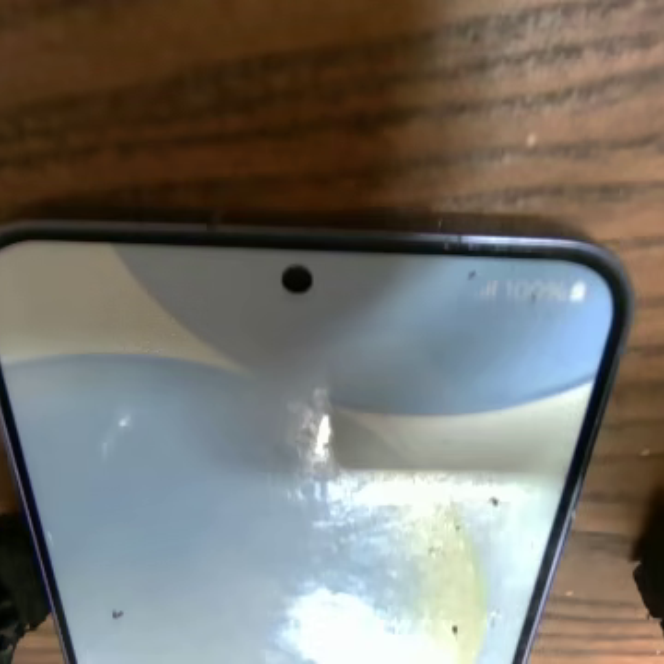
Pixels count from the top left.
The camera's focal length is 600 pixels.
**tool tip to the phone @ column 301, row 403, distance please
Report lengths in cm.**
3.0 cm

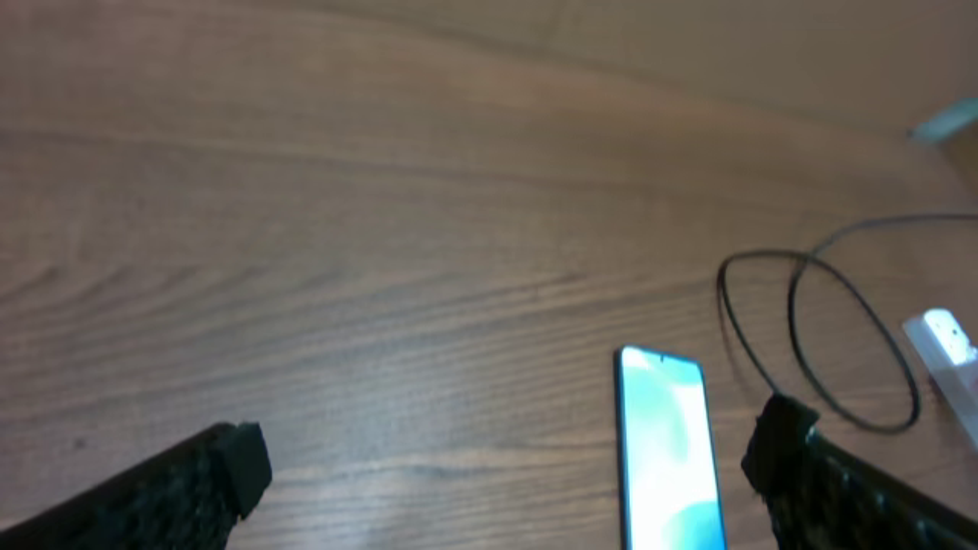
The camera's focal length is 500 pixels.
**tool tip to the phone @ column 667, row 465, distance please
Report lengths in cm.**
28.5 cm

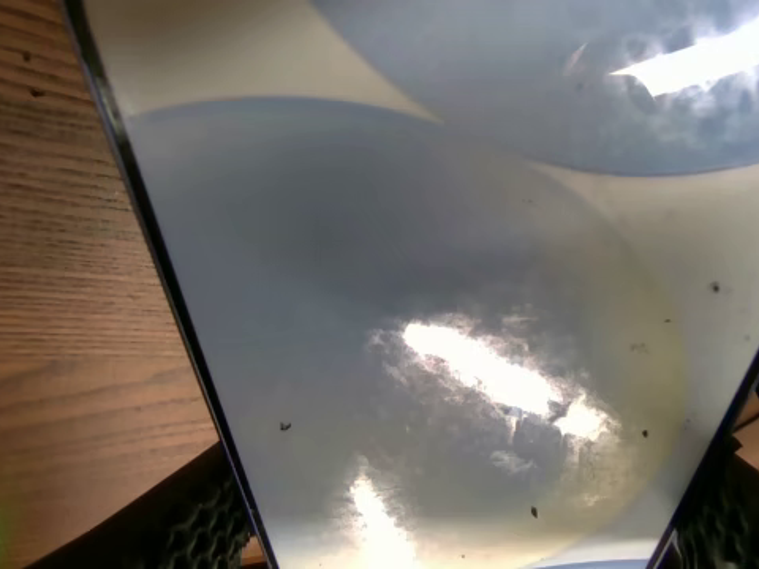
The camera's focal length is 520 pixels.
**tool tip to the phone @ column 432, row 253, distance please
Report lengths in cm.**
5.3 cm

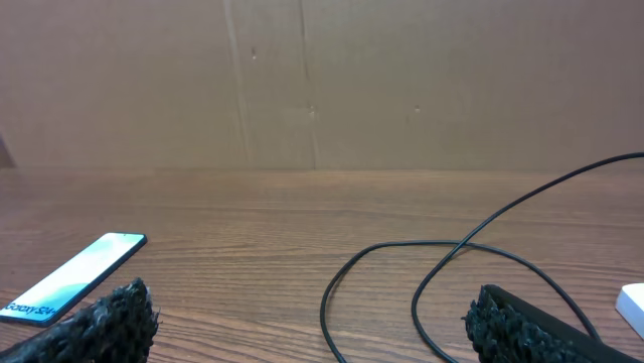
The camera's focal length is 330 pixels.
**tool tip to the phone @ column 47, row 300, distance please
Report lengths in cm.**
42.1 cm

